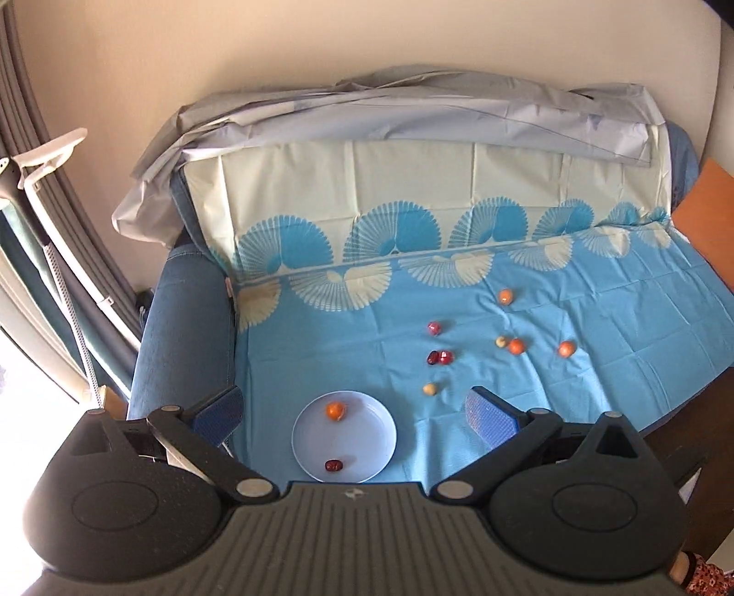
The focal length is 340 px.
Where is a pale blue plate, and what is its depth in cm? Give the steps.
Pixel: (363, 439)
Edges: (291, 436), (396, 436)
Size in the image = 396 - 291 = 105 px
True size ≈ 20.1 cm
Depth = focal length · true size / size in the image = 340 · 20.1 / 105 = 65.1 cm
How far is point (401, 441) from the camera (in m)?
0.622
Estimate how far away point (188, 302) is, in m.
0.711
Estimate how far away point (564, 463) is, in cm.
6.2
